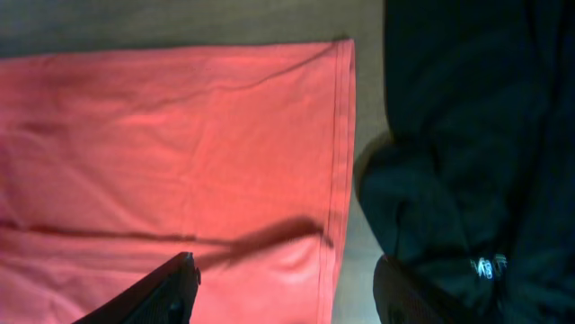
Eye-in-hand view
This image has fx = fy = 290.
Input: Could you tell me how far to the left or right the fabric at (176,152) is from the fingers?
Options: 0.124 meters left | 0.124 meters right
Output: 0.124 meters left
Input: How far must you still advance to be level with the fabric at (176,152)?
Options: 0.420 meters | 0.126 meters | 0.766 meters | 0.230 meters
Output: 0.230 meters
